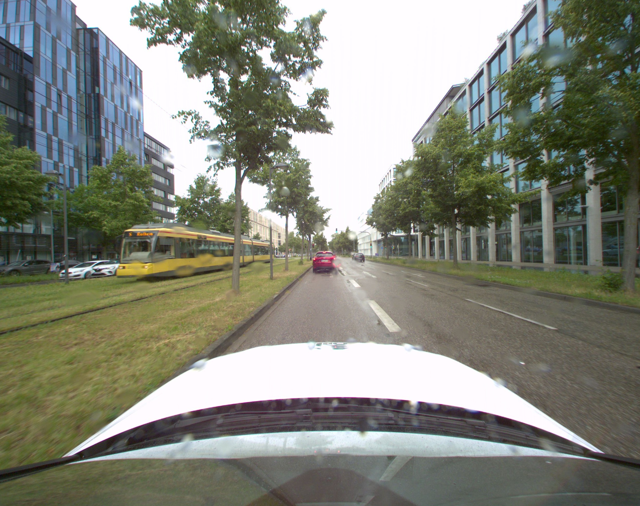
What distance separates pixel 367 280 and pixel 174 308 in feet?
29.7

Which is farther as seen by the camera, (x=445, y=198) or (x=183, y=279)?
(x=445, y=198)

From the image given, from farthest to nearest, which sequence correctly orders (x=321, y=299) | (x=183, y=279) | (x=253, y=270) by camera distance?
(x=253, y=270)
(x=183, y=279)
(x=321, y=299)

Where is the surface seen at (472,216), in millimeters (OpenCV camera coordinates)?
(10568, -2498, 17128)

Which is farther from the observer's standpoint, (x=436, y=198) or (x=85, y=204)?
(x=85, y=204)

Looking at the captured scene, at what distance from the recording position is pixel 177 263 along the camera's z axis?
47.2ft

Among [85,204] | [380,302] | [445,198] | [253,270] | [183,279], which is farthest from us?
[85,204]

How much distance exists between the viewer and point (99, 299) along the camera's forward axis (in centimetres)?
781

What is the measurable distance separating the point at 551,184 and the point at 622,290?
4967mm

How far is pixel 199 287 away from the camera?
10.7 meters

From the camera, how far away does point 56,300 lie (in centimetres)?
791

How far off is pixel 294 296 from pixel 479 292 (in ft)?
22.2

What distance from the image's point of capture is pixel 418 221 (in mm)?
26920

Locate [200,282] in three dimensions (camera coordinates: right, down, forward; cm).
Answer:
(-645, 156, 1247)

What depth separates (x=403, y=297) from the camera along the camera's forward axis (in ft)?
25.8

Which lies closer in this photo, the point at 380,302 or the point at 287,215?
the point at 380,302

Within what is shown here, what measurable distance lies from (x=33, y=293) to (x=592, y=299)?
65.0 feet

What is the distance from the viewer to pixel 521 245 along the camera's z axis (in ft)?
83.7

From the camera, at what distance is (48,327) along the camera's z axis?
488 cm

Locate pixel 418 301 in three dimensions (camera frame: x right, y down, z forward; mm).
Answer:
(2831, 1478, 7245)

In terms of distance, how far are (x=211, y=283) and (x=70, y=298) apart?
4.78 meters

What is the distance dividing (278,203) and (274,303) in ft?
28.6

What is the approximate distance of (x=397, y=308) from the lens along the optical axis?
6303 millimetres
